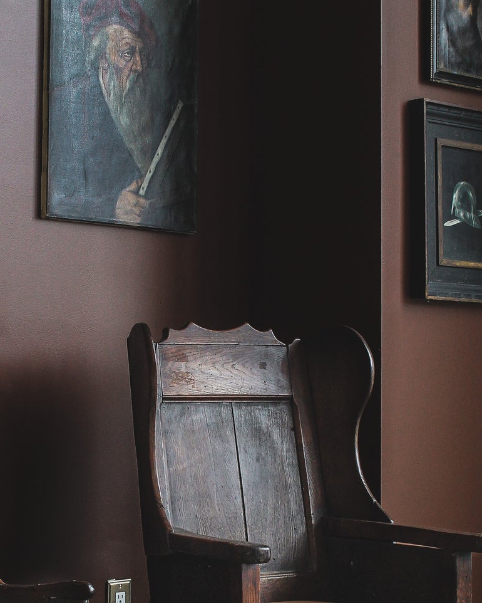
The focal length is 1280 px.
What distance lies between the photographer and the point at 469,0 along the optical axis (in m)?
3.91

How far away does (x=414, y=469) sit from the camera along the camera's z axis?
3.66 metres

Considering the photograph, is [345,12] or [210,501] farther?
[345,12]

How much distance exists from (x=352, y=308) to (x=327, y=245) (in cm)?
20

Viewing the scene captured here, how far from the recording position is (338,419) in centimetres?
335

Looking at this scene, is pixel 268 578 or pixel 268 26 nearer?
pixel 268 578

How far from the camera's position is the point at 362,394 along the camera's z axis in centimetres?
328

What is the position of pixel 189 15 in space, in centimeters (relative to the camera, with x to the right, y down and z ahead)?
(-15, -82, 375)

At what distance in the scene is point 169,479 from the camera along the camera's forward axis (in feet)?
10.2

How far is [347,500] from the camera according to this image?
3312 mm

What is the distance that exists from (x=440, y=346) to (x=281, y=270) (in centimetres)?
51

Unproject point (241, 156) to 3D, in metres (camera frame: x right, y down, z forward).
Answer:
(0.00, -0.44, 3.90)

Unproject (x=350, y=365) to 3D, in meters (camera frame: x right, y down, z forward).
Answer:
(0.28, 0.17, 3.33)

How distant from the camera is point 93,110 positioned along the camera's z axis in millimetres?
3479

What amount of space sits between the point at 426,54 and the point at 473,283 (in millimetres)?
678

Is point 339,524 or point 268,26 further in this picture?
point 268,26

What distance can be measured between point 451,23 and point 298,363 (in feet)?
3.77

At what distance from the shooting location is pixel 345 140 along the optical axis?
12.2ft

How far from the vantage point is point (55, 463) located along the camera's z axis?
11.0 feet

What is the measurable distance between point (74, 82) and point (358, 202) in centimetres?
87

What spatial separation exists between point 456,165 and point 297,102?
1.64ft
